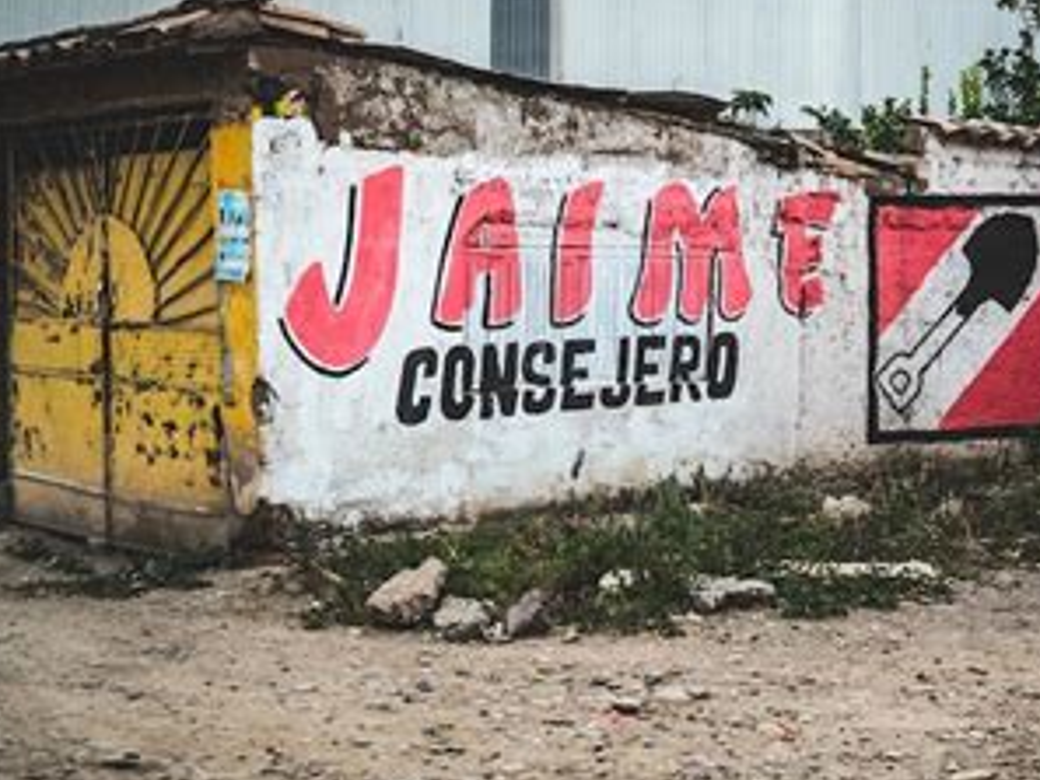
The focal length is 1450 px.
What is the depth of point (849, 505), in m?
9.00
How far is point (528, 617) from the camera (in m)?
6.56
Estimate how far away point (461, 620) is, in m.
6.64
